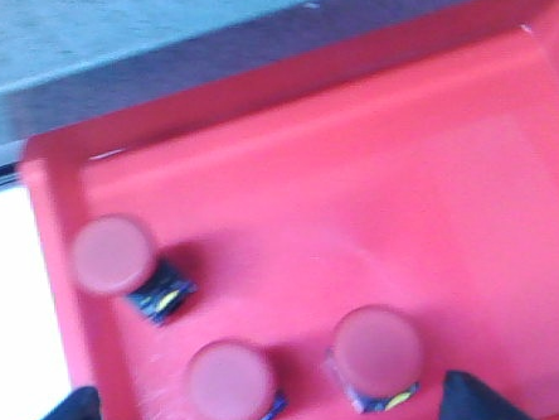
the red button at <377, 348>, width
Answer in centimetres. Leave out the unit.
3.6
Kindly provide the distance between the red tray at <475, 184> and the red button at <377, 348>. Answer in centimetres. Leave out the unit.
14.2
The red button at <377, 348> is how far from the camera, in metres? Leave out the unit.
0.252
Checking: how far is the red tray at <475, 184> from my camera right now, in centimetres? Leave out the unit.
34.6
